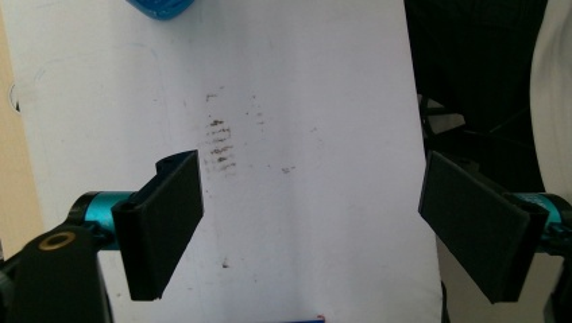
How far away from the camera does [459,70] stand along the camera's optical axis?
42.1 centimetres

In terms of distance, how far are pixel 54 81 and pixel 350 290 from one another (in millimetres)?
465

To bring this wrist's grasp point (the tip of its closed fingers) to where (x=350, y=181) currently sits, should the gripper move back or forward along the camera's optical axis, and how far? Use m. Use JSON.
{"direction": "forward", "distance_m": 0.233}

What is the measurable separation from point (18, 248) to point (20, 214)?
0.05 metres

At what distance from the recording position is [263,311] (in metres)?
0.37

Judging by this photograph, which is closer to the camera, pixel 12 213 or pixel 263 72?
pixel 263 72

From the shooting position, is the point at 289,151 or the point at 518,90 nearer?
the point at 289,151

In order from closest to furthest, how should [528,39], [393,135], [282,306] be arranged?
[393,135] < [282,306] < [528,39]

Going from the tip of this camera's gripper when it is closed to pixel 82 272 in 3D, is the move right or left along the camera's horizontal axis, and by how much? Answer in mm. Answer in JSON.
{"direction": "left", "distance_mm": 48}

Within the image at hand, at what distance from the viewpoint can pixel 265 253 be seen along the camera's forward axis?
1.191ft

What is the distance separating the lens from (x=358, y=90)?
339 millimetres

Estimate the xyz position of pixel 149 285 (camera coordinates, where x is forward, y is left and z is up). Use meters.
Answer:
(0.074, 0.035, -0.032)

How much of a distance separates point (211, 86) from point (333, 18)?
166 mm

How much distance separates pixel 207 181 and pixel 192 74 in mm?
133

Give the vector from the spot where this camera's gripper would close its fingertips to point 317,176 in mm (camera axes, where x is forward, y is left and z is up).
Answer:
(237, -28, -11)

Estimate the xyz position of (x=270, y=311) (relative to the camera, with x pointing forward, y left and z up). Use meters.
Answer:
(0.367, 0.020, -0.189)

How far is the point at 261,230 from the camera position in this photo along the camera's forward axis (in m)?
0.36

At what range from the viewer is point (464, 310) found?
0.90m

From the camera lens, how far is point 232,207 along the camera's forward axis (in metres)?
0.36

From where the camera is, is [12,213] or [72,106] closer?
[72,106]

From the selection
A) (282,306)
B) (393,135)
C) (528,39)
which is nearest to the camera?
(393,135)

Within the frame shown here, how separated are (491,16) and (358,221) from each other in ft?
1.13

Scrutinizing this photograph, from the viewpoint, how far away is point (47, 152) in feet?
1.28

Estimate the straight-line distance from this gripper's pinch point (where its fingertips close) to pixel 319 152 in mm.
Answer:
237

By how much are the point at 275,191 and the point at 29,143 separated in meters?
0.34

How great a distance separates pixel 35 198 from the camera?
0.40m

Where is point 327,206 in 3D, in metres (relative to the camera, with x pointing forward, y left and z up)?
(0.351, -0.049, -0.054)
